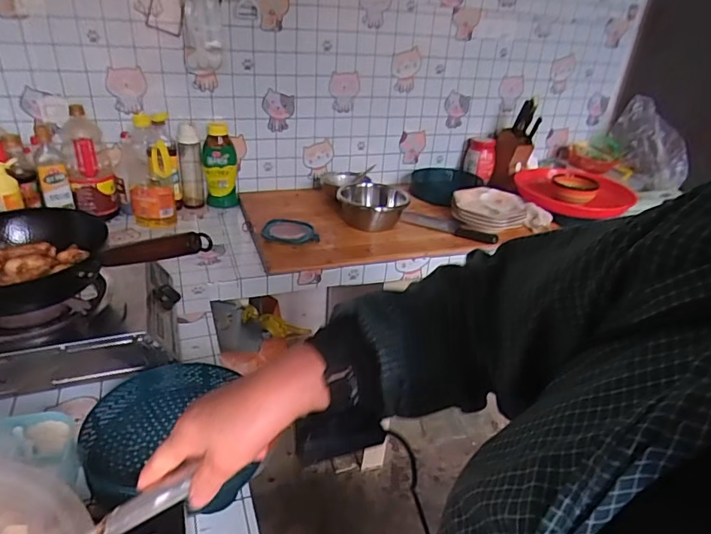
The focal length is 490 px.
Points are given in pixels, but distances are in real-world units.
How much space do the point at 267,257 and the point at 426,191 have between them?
2.332 ft

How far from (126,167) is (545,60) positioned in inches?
52.14

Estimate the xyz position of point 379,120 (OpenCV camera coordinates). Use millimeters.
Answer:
(73, -451, 1527)

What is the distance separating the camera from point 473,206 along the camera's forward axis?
142.0 centimetres

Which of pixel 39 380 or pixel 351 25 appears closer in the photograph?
pixel 39 380

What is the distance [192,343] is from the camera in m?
0.901

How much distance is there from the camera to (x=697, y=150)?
5.024 feet

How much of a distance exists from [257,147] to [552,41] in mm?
992

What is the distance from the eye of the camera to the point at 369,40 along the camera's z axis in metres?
1.410

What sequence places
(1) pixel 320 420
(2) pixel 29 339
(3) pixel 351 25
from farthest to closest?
(3) pixel 351 25, (2) pixel 29 339, (1) pixel 320 420

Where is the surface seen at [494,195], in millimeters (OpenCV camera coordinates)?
(404, -207, 1442)

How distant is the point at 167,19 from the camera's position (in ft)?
4.246

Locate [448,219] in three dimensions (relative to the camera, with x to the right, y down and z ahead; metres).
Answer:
(0.262, -0.133, 1.395)

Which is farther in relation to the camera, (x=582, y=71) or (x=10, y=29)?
(x=582, y=71)

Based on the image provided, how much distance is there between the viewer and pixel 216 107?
138.7 centimetres

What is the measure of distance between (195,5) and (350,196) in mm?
648

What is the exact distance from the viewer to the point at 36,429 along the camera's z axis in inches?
25.42

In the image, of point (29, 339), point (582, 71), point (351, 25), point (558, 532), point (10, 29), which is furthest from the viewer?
point (582, 71)

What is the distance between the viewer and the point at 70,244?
875mm

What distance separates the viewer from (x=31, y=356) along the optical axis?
71.6 centimetres

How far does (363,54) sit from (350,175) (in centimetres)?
34.9

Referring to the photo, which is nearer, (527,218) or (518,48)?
(527,218)

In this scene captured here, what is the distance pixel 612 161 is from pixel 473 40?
636 millimetres
